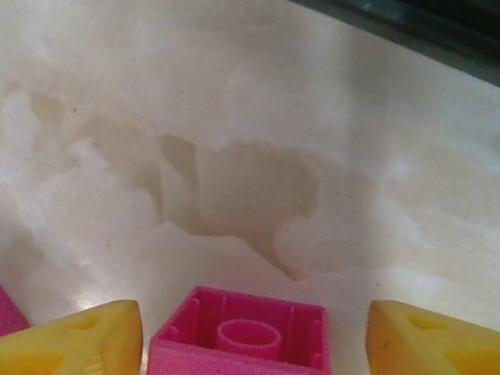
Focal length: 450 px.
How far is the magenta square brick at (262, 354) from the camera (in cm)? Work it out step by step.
Real size ≈ 3.3 cm
Edge pixels: (148, 354), (328, 354)
Apparent size = 328 - 148 = 180 px
Distance = focal length * real size / apparent size = 450 * 3.3 / 180 = 8.2 cm
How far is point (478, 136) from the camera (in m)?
0.100
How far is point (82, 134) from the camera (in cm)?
11.2
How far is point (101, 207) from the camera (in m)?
0.112
